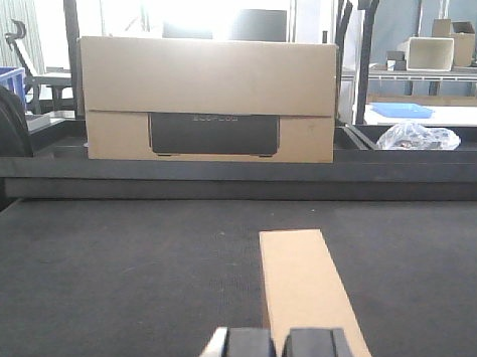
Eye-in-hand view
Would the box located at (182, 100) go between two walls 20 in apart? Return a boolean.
True
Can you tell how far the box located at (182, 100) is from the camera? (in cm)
91.1 cm
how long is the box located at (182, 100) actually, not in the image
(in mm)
462 mm
